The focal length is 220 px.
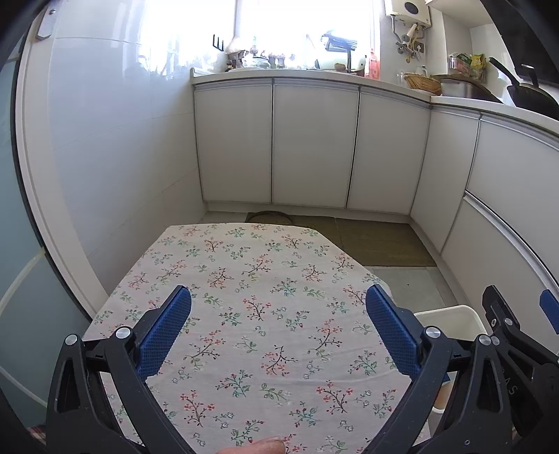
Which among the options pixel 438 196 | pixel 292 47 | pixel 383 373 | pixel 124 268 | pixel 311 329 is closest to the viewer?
pixel 383 373

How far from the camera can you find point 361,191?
104.9cm

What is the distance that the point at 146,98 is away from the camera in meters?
0.545

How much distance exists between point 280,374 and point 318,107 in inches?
38.47

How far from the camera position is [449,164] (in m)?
0.687

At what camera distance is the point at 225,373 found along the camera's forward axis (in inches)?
10.27

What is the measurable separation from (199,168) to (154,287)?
817mm

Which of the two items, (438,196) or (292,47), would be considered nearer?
(438,196)

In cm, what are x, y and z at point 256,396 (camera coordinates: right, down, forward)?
(-3.1, 23.5, 23.3)

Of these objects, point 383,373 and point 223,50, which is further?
point 223,50

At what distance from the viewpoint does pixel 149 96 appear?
559 millimetres

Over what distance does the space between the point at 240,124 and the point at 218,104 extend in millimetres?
156

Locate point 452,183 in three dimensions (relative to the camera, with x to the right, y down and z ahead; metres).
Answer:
(0.728, -0.188, 0.678)

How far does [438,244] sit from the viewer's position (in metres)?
0.779

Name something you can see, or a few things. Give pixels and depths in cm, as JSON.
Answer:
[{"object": "floral-cloth counter", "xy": [244, 279], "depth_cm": 43.0}]

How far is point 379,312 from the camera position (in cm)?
9.0

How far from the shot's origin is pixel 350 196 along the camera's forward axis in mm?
1073

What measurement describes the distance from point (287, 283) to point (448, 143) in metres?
0.906
